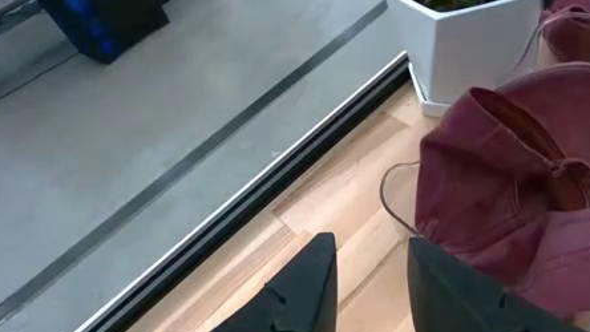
Is the camera closer to the point at (271, 84) than to the point at (445, 288)?
A) No
B) Yes
Answer: A) No
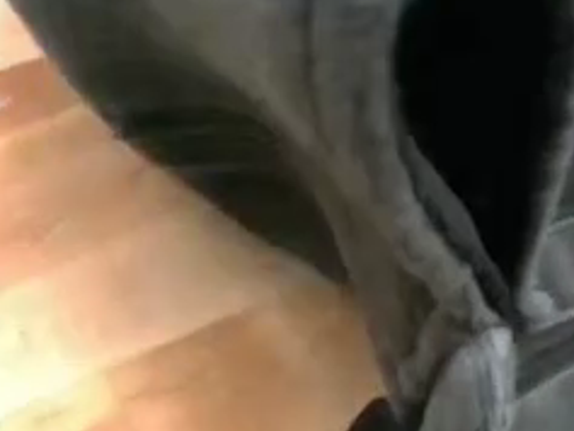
Is the camera closer to the point at (548, 398) than to the point at (6, 49)?
A) No
B) Yes
Answer: A) No
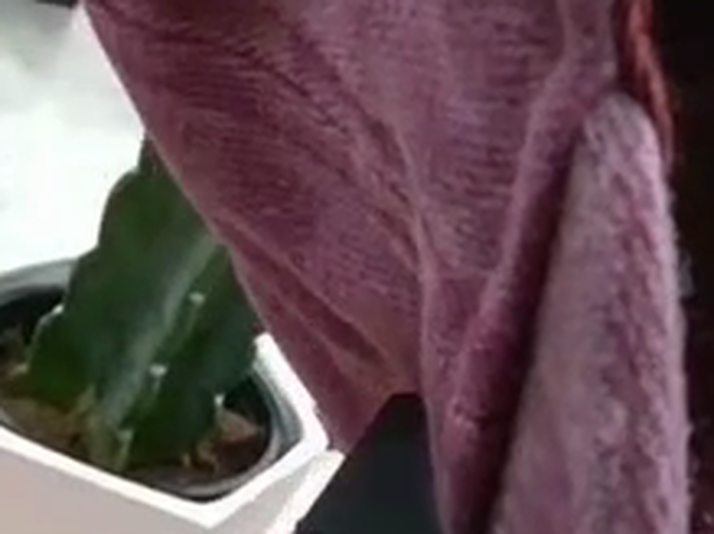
Is the camera closer to the point at (304, 83) than to the point at (233, 398)?
A) No
B) Yes
Answer: B) Yes
